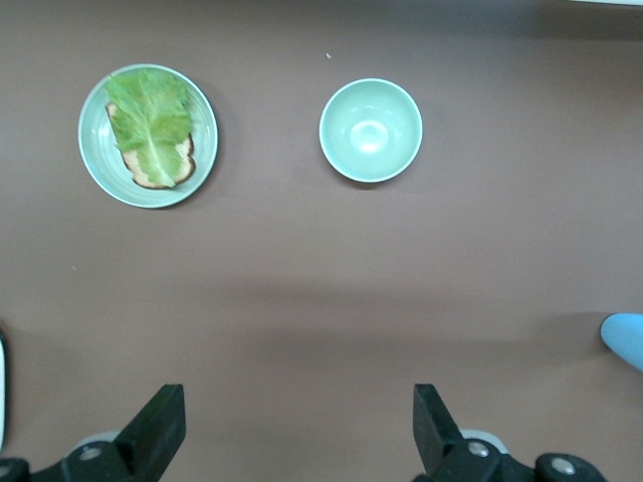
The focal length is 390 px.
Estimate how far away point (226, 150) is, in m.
0.570
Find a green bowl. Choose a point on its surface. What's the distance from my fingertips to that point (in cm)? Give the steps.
Where the fingertips would meet: at (300, 392), depth ≈ 16.4 cm
Green bowl: at (372, 119), depth ≈ 54.8 cm
Ahead = object depth - fingertip depth = 54.8 - 16.4 = 38.4 cm
Right of the fingertips ≈ 7.7 cm
Down from the fingertips ≈ -23.9 cm
Distance = √(ahead² + right² + down²) = √(38.4² + 7.7² + (-23.9)²) = 45.9 cm
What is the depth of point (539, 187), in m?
0.560
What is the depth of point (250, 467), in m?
0.608
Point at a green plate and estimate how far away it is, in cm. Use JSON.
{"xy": [96, 141], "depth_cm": 56.1}
